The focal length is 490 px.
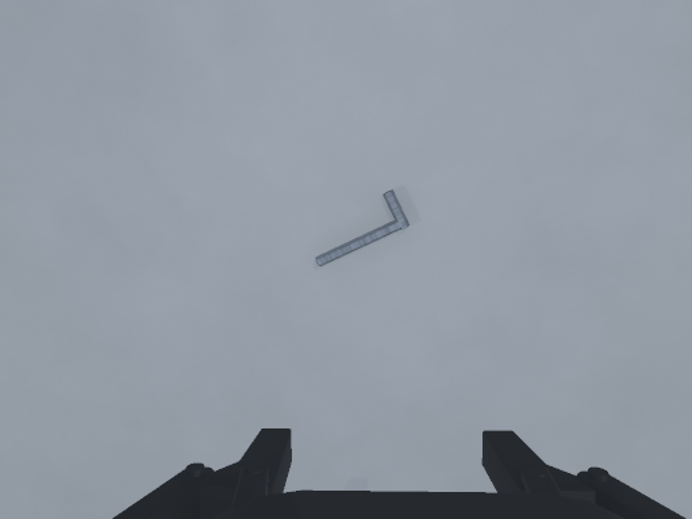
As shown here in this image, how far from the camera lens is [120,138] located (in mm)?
270

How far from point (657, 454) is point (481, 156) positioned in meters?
0.205

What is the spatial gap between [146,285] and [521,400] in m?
0.231

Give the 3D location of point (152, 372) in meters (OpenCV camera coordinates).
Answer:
(-0.121, 0.071, 0.308)

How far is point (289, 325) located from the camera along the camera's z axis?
0.290 metres

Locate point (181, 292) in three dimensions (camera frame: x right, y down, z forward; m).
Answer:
(-0.097, 0.020, 0.291)

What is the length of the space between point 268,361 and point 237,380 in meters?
0.024

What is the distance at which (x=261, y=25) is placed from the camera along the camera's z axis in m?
0.248

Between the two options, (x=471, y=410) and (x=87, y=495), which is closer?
(x=471, y=410)

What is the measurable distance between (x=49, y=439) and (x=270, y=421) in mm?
154

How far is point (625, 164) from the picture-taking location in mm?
248

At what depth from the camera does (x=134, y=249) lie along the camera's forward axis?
287mm

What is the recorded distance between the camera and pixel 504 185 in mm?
257

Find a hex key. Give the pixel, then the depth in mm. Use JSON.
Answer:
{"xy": [371, 235], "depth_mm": 265}

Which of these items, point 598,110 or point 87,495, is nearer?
point 598,110

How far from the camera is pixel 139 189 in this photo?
27.7 cm

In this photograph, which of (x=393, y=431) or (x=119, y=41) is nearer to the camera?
(x=119, y=41)

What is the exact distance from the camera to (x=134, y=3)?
251 mm
